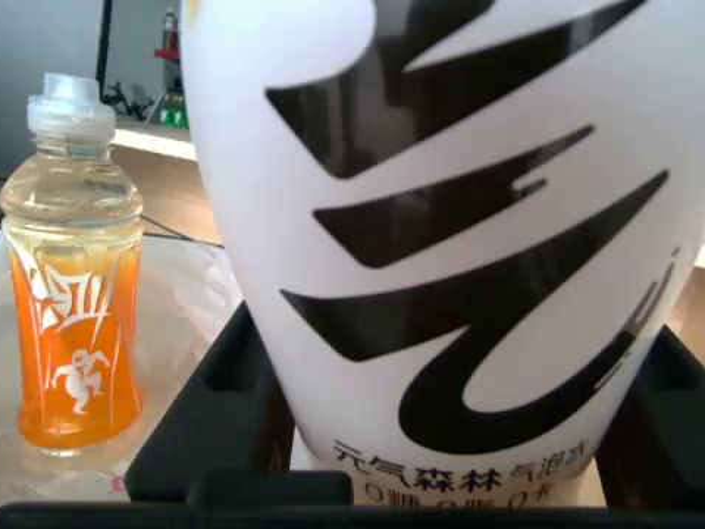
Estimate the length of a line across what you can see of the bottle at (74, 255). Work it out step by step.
True span ≈ 21.8 cm
Endpoints: (59, 74), (91, 444)
Apparent span = √((91 − 59)² + (444 − 74)²) = 371 px
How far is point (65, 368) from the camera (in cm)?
27.9
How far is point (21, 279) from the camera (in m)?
0.264
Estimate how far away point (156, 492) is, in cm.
6.3
